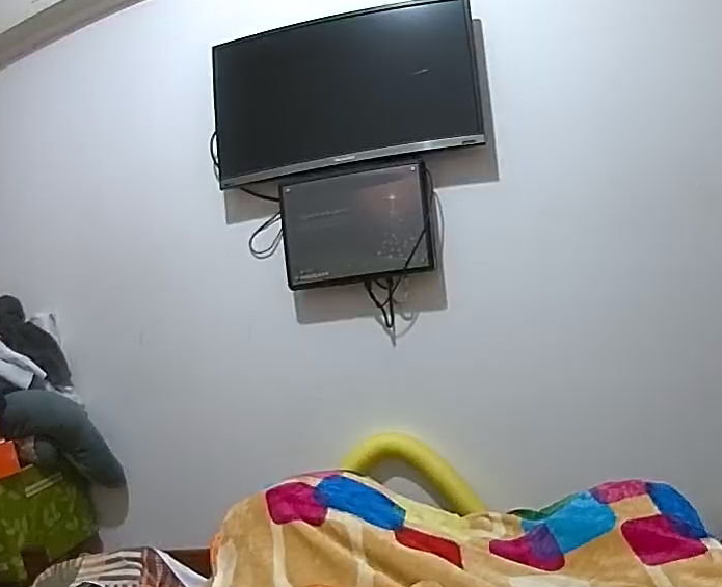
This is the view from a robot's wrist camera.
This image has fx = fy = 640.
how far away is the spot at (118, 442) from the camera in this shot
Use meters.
~1.94 m.
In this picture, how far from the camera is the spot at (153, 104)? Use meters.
~1.90 m.
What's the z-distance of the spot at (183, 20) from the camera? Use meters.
~1.88 m.
